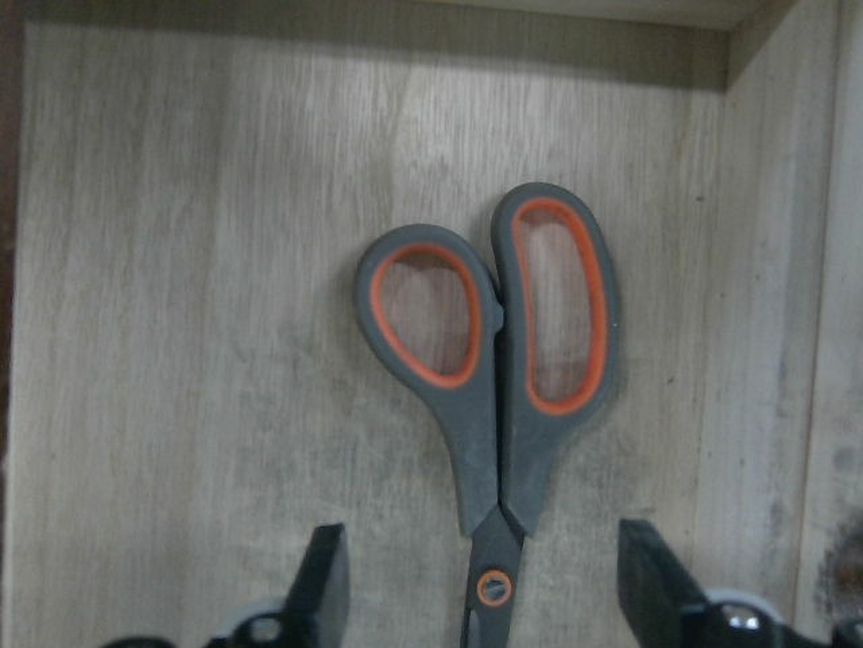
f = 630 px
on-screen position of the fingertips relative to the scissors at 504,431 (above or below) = below
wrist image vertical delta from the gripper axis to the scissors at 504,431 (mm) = 24 up
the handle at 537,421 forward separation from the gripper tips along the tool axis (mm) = 26
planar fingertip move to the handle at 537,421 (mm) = 18 right / 27 up
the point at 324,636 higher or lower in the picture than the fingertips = lower
